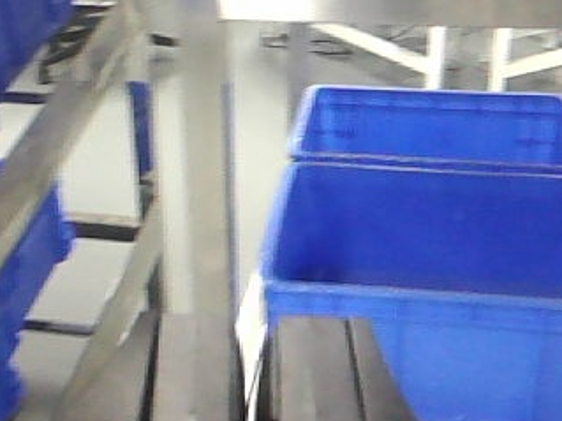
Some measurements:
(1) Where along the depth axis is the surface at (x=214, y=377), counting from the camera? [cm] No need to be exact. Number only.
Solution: 10
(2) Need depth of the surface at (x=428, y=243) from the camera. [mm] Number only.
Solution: 1153
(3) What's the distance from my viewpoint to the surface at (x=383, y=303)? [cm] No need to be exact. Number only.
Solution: 85
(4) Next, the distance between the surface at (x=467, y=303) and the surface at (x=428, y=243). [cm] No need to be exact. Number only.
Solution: 30
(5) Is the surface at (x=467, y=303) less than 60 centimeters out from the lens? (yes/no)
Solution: no
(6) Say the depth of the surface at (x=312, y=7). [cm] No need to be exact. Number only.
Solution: 67
